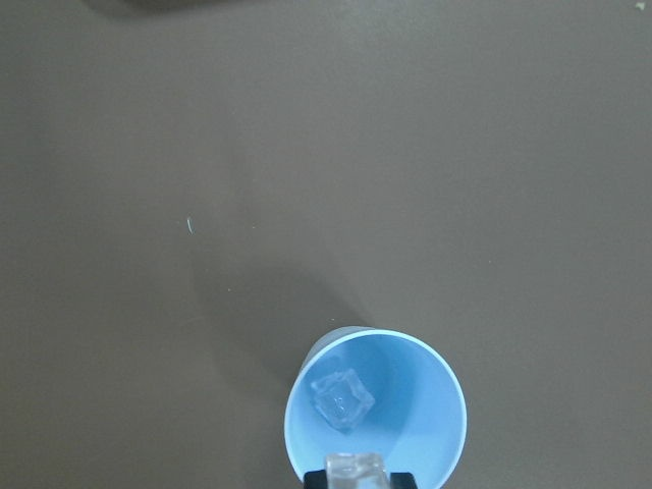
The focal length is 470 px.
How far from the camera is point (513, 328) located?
28.5cm

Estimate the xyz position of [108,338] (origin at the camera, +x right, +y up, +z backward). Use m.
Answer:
(-0.123, -0.052, -0.267)

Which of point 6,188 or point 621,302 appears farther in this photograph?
point 621,302

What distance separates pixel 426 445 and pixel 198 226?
167 mm

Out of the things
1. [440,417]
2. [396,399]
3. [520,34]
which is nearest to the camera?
[440,417]

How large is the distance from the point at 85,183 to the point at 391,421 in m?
0.215

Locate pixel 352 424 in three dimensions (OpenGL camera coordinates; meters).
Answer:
(0.015, -0.101, -0.270)

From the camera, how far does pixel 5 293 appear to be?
26.3cm

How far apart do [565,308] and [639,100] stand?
5.43 inches

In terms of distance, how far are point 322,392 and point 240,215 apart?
11.2 centimetres

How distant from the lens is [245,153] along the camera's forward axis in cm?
27.5

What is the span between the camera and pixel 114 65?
270mm

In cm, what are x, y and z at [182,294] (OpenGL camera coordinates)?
(-8.2, -2.7, -27.1)

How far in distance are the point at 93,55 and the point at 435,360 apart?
0.248 metres

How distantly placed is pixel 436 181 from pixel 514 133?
5.7 centimetres

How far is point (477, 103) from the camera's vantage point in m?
0.286

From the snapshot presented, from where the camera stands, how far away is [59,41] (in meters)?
0.268

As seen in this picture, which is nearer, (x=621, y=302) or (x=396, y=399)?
(x=396, y=399)

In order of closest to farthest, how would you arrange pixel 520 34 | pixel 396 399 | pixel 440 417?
pixel 440 417, pixel 396 399, pixel 520 34

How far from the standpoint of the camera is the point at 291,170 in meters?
0.277

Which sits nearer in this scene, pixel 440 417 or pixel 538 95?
pixel 440 417

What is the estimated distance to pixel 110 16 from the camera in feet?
0.888

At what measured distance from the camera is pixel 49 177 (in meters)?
0.266
